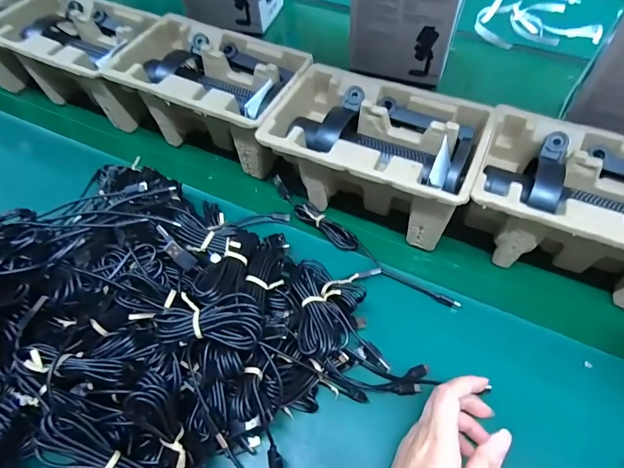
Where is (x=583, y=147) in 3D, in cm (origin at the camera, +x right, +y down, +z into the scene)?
(28.9, -9.2, 41.4)

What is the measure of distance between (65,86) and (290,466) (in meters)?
0.617

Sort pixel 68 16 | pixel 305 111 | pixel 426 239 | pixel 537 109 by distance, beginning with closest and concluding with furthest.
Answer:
pixel 426 239, pixel 305 111, pixel 68 16, pixel 537 109

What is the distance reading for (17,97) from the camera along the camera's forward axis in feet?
2.150

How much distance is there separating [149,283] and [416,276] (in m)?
0.280

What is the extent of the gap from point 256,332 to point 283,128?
24.4cm

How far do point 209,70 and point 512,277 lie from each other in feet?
1.503

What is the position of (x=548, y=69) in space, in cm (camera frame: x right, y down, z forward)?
(39.8, -27.7, 66.0)

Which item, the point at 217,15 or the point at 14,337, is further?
the point at 217,15

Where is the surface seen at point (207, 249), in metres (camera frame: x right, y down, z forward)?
(-0.102, 0.015, 0.384)

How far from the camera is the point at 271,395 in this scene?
0.328 m

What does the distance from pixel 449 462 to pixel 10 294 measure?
35.9cm

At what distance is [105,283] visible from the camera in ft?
1.103

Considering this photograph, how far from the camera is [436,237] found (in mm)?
435

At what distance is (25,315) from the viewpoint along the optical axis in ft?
1.068

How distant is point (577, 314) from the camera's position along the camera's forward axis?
41.9 centimetres

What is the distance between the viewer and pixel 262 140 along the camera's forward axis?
1.365ft

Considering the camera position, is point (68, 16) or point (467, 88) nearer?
point (68, 16)

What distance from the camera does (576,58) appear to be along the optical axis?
2.135 ft

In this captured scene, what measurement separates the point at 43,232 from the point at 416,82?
0.550 meters

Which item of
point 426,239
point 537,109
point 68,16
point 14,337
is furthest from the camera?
point 537,109

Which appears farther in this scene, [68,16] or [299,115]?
[68,16]

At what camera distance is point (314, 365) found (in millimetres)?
352
